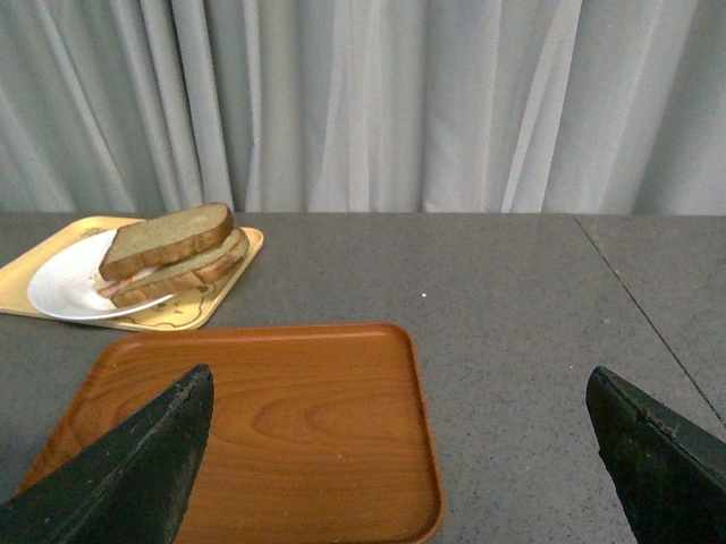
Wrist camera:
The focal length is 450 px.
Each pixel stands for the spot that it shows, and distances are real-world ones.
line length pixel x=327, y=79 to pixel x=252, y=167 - 18 cm
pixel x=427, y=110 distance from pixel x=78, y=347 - 51 cm
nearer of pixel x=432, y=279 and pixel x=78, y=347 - Pixel x=78, y=347
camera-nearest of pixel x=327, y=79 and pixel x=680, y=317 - Pixel x=680, y=317
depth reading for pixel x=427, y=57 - 59 cm
